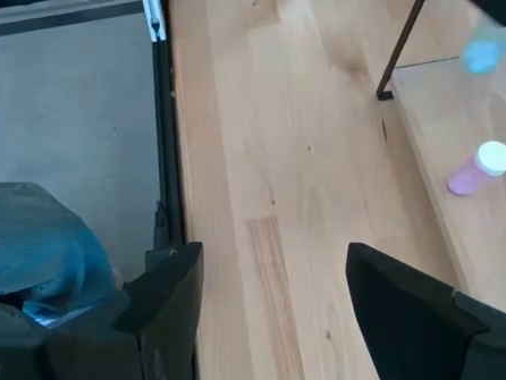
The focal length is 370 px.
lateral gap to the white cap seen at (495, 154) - 18.9 cm right.
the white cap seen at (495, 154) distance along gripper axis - 19.2 cm.
